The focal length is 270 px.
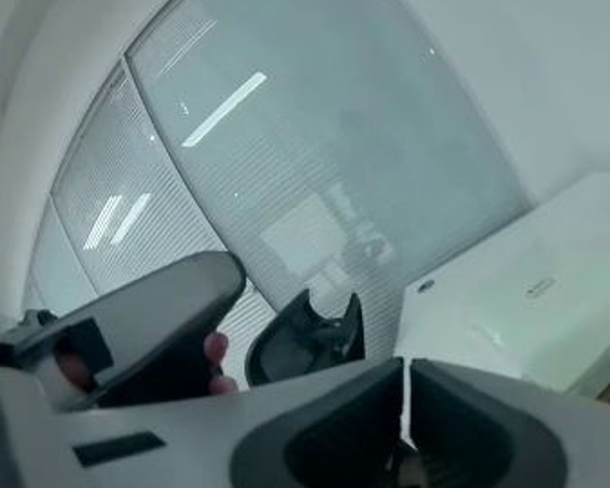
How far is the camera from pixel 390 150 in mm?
887

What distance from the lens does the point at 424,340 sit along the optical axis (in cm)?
59.4

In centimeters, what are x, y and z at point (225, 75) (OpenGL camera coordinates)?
(-35.8, 65.7, -103.2)

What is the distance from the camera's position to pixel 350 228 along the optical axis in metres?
1.01

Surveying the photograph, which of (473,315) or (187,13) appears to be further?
(187,13)

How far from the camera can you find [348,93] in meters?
0.88

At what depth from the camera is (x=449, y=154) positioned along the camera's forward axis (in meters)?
0.81

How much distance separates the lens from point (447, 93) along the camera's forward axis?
0.76 meters

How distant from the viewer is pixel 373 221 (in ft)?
3.19

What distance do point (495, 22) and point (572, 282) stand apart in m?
0.94

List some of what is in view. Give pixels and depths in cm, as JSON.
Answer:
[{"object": "folder", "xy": [578, 299], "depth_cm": 25.8}]

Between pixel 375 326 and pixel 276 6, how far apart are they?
134.5 centimetres

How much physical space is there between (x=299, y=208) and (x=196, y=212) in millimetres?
481

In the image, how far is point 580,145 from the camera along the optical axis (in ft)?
2.00

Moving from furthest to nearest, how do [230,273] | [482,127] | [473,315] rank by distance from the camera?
[482,127] → [473,315] → [230,273]

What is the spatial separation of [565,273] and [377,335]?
0.86m

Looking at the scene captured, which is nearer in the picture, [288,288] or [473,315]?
[473,315]

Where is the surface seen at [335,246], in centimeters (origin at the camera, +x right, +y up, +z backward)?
(11.4, -1.1, -105.2)
